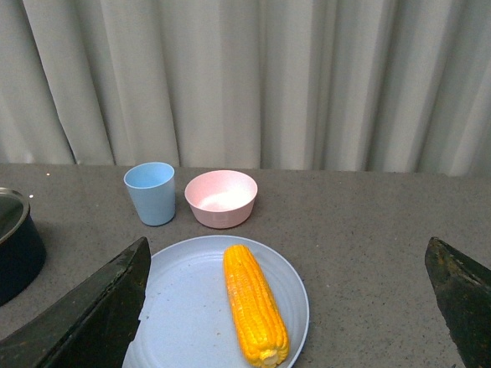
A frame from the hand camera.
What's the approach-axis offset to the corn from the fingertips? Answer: 0.127 m
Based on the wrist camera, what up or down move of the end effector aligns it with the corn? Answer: 0.231 m down
